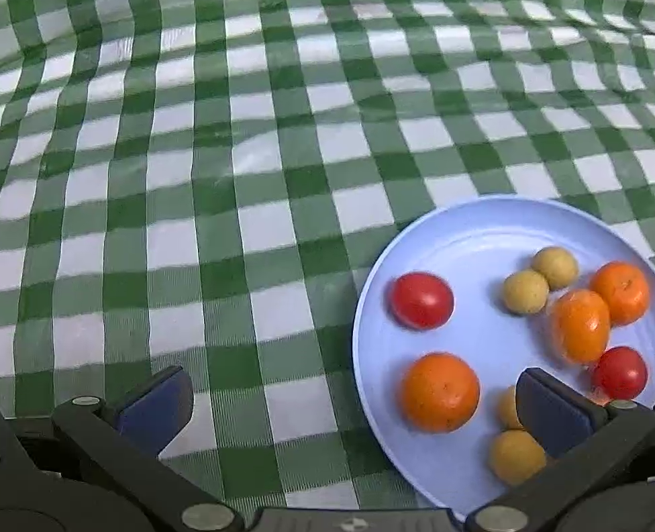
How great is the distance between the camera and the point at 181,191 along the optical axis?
1.038 feet

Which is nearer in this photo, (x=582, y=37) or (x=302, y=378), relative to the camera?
(x=302, y=378)

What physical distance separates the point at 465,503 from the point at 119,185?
28.7 centimetres

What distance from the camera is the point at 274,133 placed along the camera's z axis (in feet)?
1.121

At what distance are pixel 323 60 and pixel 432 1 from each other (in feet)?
0.512

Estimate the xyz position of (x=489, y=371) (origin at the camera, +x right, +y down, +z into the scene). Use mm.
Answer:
(85, 57, 251)

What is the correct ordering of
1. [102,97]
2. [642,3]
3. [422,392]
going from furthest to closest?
[642,3], [102,97], [422,392]

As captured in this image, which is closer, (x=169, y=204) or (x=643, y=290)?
(x=643, y=290)

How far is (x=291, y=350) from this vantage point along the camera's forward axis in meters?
0.265

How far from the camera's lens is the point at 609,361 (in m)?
0.230

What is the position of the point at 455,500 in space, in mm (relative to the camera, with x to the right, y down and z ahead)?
(58, 110, 209)

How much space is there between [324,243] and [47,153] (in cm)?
22.9

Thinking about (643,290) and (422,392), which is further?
(643,290)

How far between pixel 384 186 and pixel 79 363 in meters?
0.218

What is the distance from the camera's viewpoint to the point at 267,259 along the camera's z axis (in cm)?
29.6

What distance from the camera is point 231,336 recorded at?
0.270 m

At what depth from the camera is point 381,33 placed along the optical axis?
40.3 cm

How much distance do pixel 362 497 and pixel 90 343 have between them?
0.172 m

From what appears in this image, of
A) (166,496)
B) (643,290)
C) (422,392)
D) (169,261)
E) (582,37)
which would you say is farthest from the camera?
(582,37)

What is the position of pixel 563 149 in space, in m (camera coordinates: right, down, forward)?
(0.177, -0.087, 0.338)

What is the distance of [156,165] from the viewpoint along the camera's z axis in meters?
0.327

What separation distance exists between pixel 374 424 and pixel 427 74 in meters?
0.288

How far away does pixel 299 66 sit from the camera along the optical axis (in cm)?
38.6
